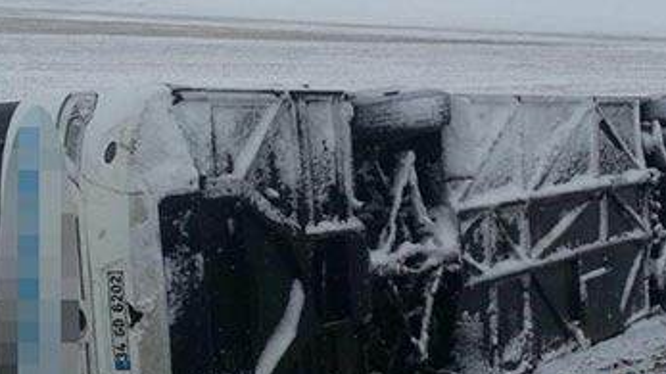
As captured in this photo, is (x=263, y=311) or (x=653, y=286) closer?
(x=263, y=311)

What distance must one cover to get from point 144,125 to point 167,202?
1.13 feet

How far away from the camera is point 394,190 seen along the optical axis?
522cm

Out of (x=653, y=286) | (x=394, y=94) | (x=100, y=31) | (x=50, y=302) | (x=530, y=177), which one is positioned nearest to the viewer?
(x=50, y=302)

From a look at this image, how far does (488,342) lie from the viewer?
5.80m

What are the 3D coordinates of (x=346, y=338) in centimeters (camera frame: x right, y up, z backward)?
(7, -79, -469)

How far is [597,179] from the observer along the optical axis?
7072mm

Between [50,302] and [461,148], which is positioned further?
[461,148]

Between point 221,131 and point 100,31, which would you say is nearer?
point 221,131

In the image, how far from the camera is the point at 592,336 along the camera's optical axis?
686 centimetres

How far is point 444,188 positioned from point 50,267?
2.44m

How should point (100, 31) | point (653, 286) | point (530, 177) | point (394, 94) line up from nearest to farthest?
1. point (394, 94)
2. point (530, 177)
3. point (653, 286)
4. point (100, 31)

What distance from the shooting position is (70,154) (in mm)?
4138

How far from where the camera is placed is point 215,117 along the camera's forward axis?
167 inches

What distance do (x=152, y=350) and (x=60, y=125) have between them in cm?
114

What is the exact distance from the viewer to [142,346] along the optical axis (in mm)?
3872

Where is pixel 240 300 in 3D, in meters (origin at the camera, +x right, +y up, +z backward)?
(-0.43, -0.53, -4.24)

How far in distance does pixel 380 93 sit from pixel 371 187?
54 centimetres

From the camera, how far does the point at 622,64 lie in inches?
1512

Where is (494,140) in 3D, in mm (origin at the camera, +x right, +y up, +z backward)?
(1060, 301, -5995)

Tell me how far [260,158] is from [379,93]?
1.10 m

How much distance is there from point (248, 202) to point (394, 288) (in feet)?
4.02

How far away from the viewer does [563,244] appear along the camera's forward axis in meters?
6.61
